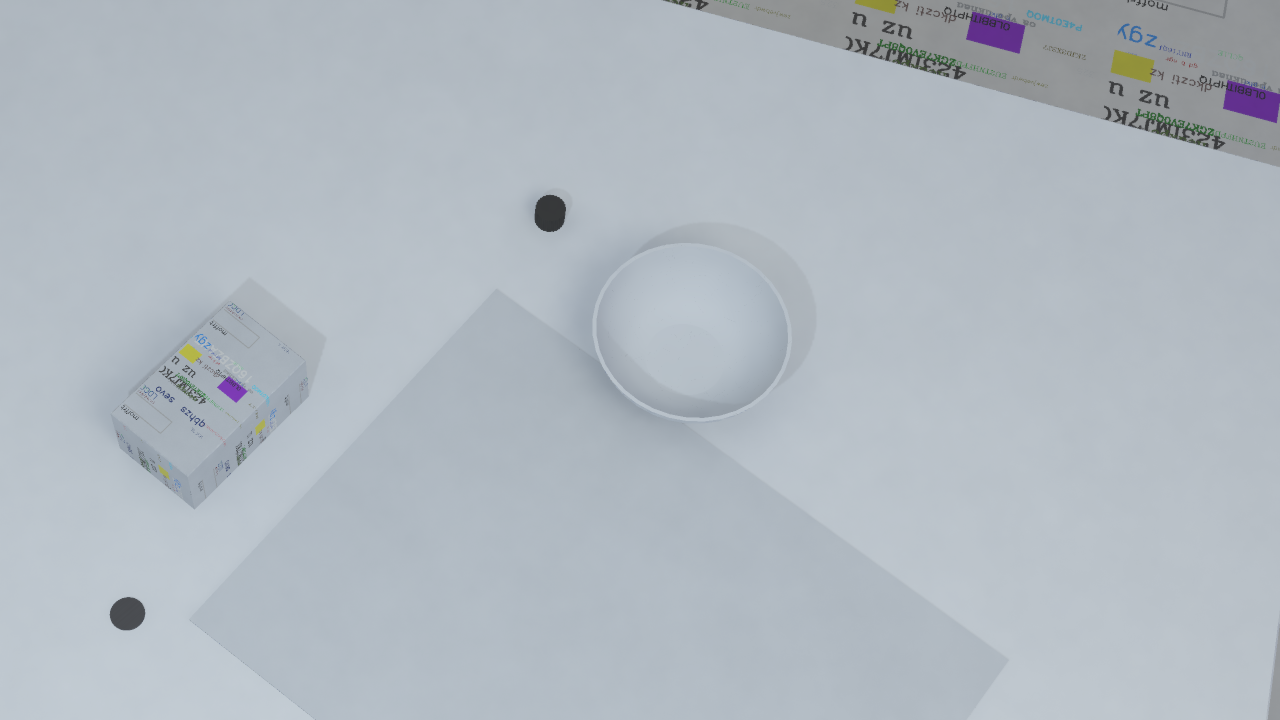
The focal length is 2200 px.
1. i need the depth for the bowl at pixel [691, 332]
About 1.76 m.
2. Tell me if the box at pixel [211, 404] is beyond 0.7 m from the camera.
yes
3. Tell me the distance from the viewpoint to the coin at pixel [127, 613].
Close to 1.62 m.
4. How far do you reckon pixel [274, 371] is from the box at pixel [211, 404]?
It comes to 0.05 m.
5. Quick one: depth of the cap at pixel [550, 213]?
I'd estimate 1.78 m.
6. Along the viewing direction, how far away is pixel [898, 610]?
1.68 m, roughly.
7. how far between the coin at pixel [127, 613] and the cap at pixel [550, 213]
About 0.46 m apart.
